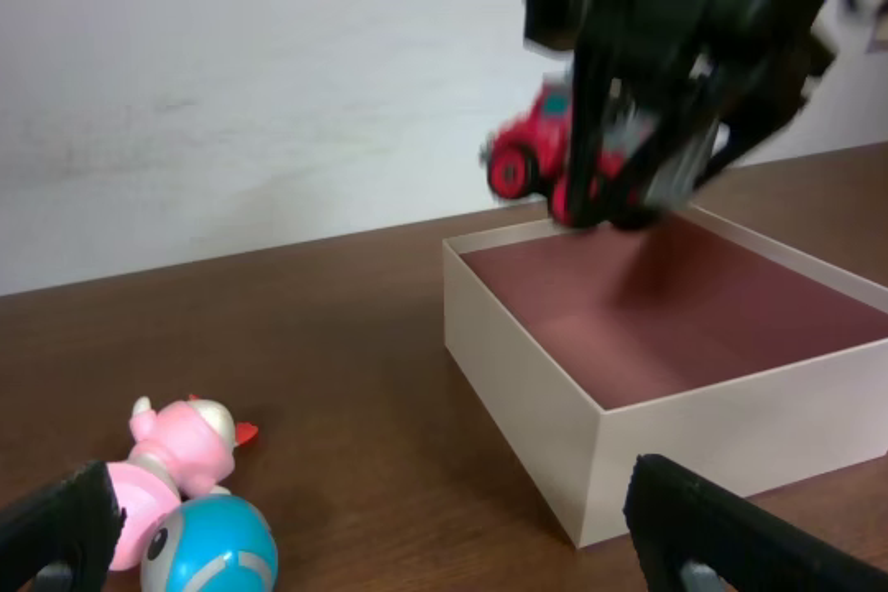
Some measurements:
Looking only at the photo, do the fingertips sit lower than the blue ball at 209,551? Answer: no
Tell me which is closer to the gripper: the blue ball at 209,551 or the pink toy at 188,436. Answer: the blue ball
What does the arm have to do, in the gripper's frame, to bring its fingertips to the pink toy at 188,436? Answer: left 0.108 m; down 0.133 m; forward 0.167 m
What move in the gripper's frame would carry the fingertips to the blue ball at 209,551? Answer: left 0.069 m; down 0.120 m; forward 0.081 m
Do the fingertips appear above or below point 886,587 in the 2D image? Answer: above
